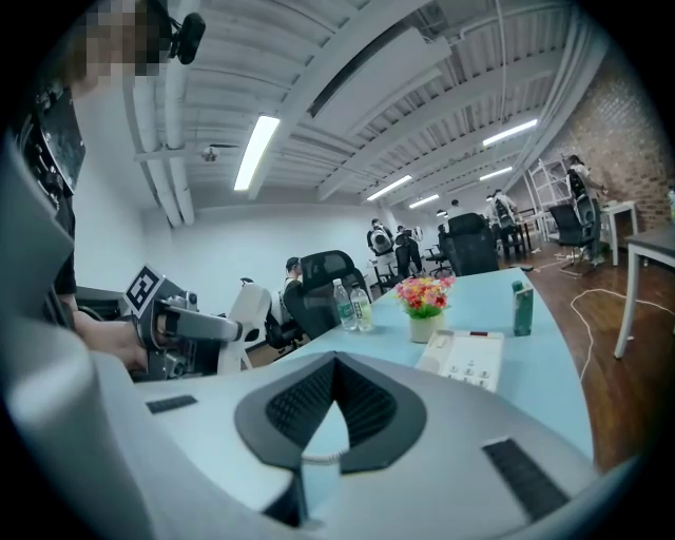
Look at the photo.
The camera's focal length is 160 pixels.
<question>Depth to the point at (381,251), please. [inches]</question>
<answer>116.0 in</answer>
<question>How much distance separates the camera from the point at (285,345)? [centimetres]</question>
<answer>168.1 cm</answer>
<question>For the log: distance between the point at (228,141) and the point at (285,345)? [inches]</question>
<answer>106.7 in</answer>
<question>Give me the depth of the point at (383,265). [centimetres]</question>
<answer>308.5 cm</answer>
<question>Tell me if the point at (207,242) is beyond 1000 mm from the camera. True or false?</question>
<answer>true</answer>
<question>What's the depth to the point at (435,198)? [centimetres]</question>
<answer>434.4 cm</answer>
